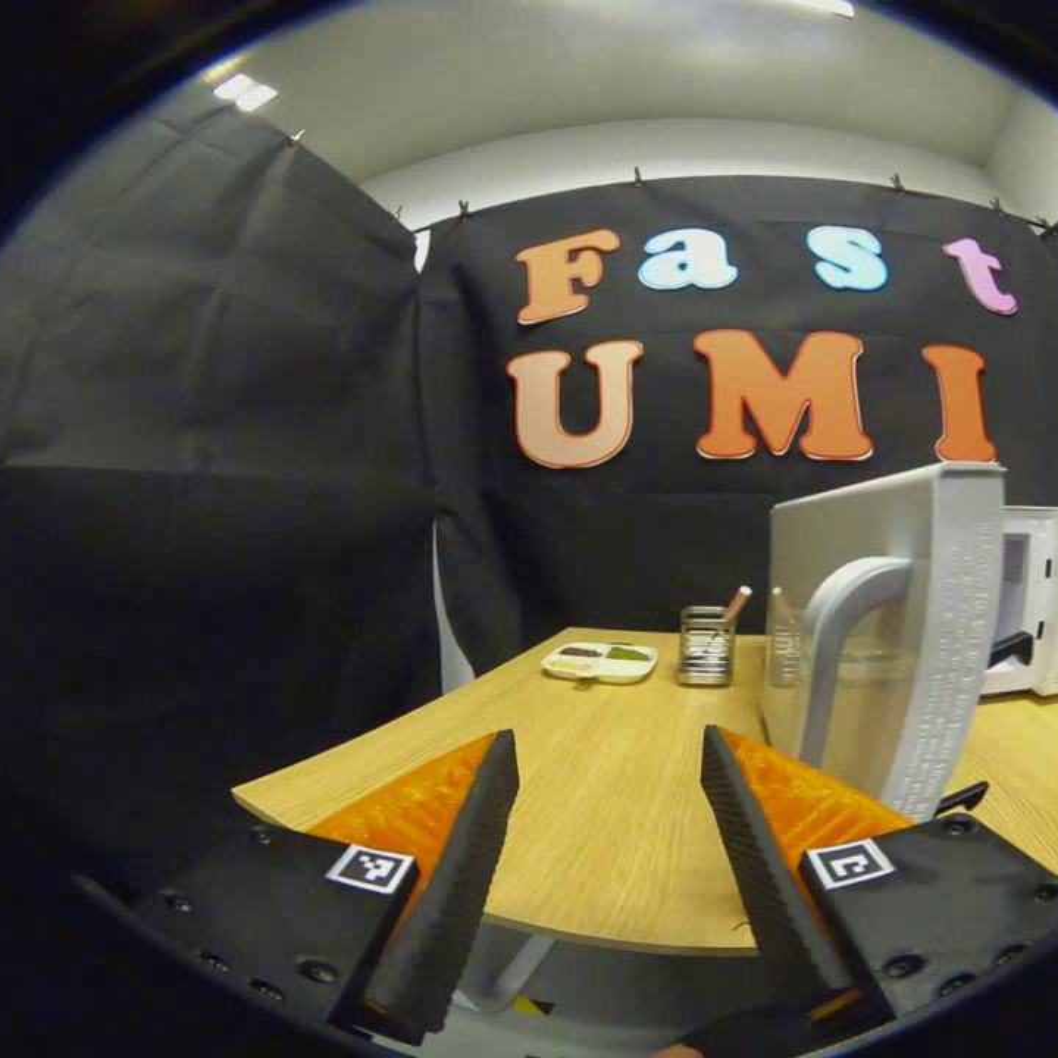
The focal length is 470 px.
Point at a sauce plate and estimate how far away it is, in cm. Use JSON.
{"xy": [600, 661], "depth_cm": 67.0}
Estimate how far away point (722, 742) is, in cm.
13.3
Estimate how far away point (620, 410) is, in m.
0.951
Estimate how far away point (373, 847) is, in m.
0.071
